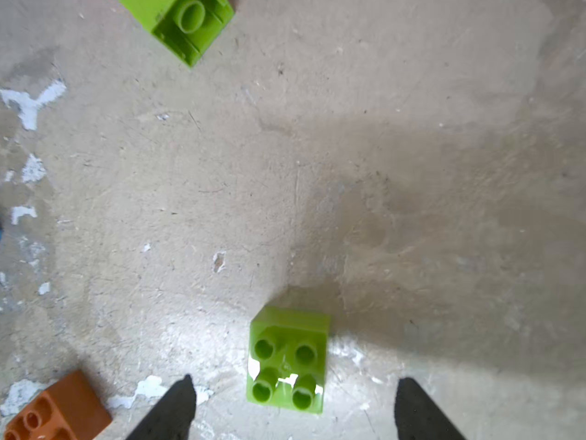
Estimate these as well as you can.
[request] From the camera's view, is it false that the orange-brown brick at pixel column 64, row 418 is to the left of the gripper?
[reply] no
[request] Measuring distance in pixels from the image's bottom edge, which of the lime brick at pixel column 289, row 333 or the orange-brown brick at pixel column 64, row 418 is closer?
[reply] the orange-brown brick
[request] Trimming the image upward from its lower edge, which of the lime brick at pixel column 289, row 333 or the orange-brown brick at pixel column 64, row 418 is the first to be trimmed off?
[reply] the orange-brown brick
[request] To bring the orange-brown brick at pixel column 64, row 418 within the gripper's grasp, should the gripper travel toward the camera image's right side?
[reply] no
